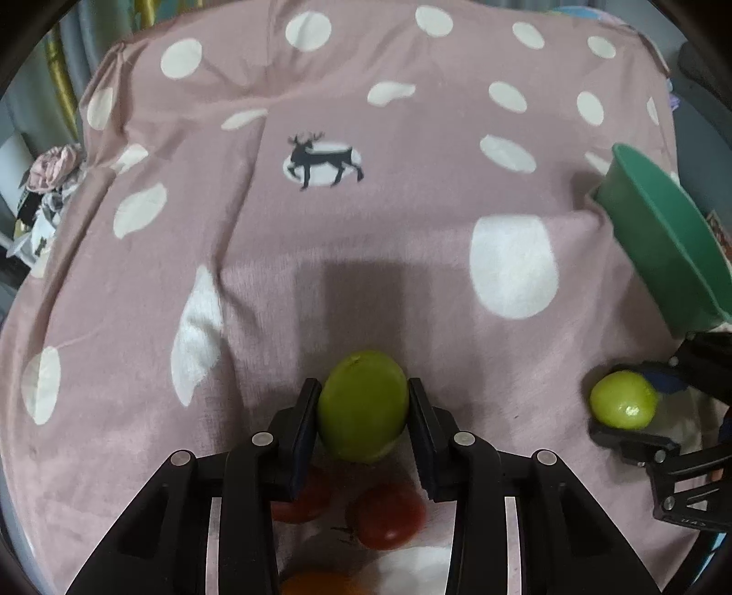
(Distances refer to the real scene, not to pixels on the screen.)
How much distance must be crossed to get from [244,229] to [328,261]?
6.8 cm

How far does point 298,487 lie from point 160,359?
12.5cm

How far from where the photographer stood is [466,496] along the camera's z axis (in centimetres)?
5.6

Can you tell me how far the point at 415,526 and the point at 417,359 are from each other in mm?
79

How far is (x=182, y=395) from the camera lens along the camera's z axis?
0.123 m

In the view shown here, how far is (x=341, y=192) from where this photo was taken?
0.643 ft

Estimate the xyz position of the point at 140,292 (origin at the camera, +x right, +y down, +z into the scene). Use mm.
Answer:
(-161, -14, 156)

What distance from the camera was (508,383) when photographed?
127 millimetres

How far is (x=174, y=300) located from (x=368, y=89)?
0.363 meters

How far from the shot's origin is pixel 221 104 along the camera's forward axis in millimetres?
287

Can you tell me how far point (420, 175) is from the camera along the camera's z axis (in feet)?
0.687

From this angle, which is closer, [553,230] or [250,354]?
[250,354]

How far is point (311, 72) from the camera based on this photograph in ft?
0.945

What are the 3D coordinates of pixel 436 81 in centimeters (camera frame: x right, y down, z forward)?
(10.7, -33.8, 29.8)

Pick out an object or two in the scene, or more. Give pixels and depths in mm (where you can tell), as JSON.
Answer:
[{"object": "pink spotted cloth", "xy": [389, 137], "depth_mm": 241}, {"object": "green fruit", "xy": [363, 404], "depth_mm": 97}, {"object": "orange", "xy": [320, 583]}]

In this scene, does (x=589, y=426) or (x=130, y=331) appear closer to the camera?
(x=589, y=426)

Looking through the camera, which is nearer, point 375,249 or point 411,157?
point 375,249

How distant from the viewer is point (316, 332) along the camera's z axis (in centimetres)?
13.4
